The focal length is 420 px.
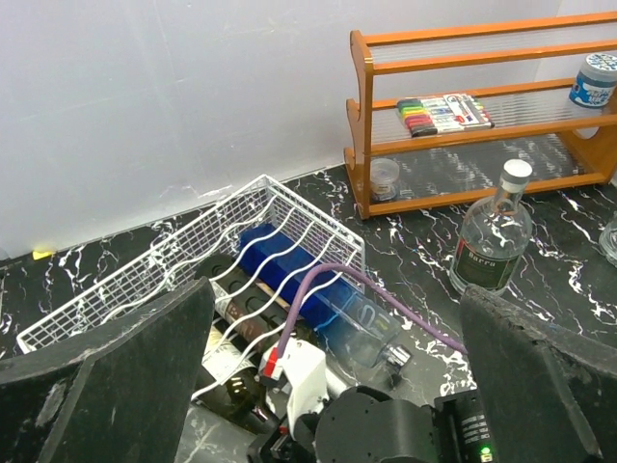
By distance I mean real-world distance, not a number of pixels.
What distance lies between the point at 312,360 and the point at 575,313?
1.534ft

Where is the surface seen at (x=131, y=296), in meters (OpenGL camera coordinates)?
(-0.284, -0.105, -0.694)

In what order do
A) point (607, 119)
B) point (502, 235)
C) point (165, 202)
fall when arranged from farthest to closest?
1. point (165, 202)
2. point (607, 119)
3. point (502, 235)

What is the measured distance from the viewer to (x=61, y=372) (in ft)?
0.236

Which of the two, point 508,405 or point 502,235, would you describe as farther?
point 502,235

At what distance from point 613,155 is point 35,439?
3.010ft

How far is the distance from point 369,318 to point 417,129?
312 mm

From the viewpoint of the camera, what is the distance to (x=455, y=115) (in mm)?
681

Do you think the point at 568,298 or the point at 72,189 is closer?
the point at 568,298

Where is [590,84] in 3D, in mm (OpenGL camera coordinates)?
(478, 249, -667)

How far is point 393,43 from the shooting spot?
606 millimetres

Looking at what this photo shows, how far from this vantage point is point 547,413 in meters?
0.083

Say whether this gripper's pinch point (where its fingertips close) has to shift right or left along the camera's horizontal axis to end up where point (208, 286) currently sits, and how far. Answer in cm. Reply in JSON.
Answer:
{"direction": "left", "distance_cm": 4.4}

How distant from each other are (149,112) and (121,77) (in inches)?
2.60

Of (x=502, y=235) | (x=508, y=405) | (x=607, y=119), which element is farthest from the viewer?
(x=607, y=119)

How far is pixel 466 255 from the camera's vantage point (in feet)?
1.892

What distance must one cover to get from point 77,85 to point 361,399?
0.610 m

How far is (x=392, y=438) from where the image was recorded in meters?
0.254

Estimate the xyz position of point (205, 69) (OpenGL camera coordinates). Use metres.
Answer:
(-0.164, 0.260, -0.686)

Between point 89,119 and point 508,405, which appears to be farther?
point 89,119

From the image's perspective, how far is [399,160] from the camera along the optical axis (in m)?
0.865

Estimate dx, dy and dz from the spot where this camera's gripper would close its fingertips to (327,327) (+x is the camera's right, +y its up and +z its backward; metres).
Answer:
(0.018, -0.117, -0.445)

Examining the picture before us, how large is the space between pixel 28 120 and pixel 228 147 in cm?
30.4

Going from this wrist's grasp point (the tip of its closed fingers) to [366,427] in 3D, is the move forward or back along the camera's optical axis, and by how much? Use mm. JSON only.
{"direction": "forward", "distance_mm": 119}

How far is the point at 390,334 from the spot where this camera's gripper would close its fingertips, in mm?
432

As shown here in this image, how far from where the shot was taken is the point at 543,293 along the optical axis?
0.629 metres

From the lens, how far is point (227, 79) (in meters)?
0.707
